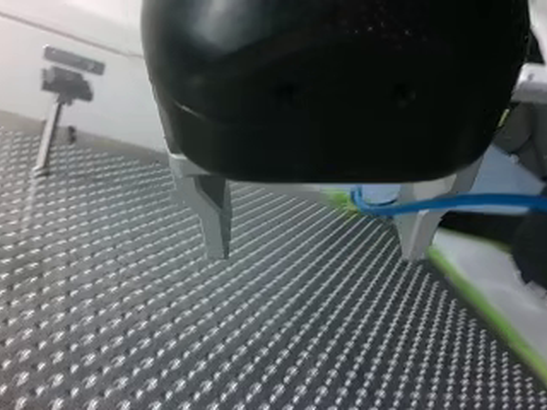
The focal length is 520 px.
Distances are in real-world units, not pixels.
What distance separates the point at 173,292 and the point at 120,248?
7.3 centimetres

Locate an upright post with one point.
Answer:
[47, 140]

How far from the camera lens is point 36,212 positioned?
1.587 ft

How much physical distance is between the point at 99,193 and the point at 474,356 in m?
0.446

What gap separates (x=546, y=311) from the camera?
2.769ft

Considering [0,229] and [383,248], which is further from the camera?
[383,248]

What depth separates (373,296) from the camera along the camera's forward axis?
602mm

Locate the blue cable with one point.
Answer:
(505,200)

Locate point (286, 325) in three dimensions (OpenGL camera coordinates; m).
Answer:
(0.012, -0.112, -0.477)

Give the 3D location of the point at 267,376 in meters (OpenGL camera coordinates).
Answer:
(-0.005, -0.134, -0.401)

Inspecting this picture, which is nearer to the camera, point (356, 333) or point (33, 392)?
point (33, 392)

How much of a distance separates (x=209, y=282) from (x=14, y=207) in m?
0.189

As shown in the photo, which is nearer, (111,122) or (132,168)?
(132,168)

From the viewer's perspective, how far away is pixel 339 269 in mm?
632

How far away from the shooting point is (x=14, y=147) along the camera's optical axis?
58.6 centimetres

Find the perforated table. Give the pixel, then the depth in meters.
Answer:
(82, 327), 0.372 meters

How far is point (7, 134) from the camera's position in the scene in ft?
2.005

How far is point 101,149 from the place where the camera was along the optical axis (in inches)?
26.62

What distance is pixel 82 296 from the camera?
0.402 metres

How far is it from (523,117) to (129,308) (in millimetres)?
1217
